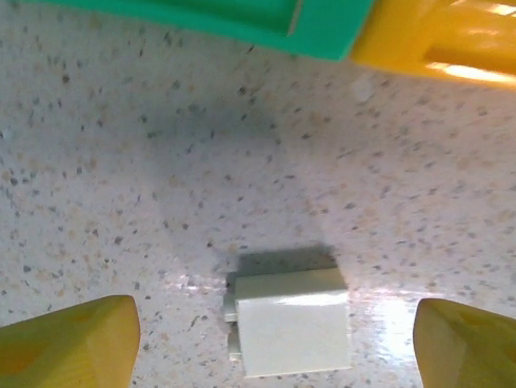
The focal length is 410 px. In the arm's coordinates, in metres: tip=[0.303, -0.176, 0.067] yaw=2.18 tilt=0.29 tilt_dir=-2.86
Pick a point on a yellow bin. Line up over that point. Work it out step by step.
Yellow bin: at (462, 16)
Where the gripper would land: (261, 234)
Error right in the image ≈ 0.042 m
Error up in the image ≈ 0.067 m
Image right, in the arm's axes = (cos(yaw), sin(yaw)) = (cos(2.18), sin(2.18)) = (-0.572, 0.820)
Image up, in the arm's axes = (-sin(yaw), cos(yaw)) = (-0.820, -0.572)
Move = error right * image right + error up * image up = 0.042 * (-0.572, 0.820) + 0.067 * (-0.820, -0.572) = (-0.079, -0.004) m
Target = tip + move = (0.303, -0.176) + (-0.079, -0.004) = (0.224, -0.180) m
Distance to move = sqrt((-0.079)^2 + (-0.004)^2) = 0.079 m
Lined up already (within 0.02 m)? 0.079 >= 0.02, so no
